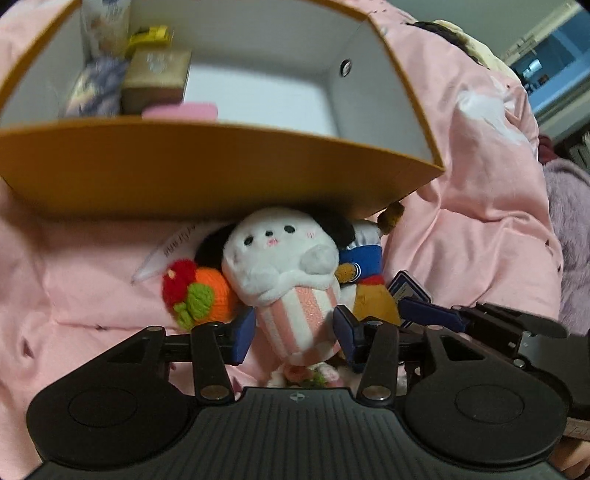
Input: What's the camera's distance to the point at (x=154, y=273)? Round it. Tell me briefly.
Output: 0.18 m.
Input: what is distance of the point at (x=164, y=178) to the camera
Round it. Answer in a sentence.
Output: I'd estimate 0.14 m.
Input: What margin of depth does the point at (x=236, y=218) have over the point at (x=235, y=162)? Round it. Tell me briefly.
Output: Estimated 0.08 m.
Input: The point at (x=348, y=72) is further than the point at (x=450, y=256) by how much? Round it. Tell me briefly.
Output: 0.04 m, approximately.
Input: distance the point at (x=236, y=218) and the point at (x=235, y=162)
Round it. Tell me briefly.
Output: Best guess: 0.08 m.
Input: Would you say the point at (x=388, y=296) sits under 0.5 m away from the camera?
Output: Yes.
